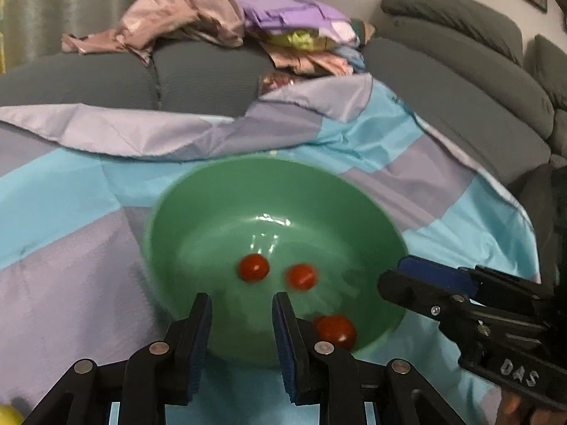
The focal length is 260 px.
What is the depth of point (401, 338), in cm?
20.3
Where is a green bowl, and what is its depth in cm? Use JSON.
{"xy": [204, 197], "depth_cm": 24.0}
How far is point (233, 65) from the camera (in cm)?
46.1
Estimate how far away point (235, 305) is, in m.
0.22
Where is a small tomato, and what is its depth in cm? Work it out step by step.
Position in the image: (253, 267)
Edges: (238, 275), (267, 261)
Apparent span = √((267 − 238)² + (275 − 261)²) = 32 px
Real span ≈ 3.0 cm
Depth = focal length × real span ÷ apparent span = 260 × 3.0 ÷ 32 = 24.4 cm
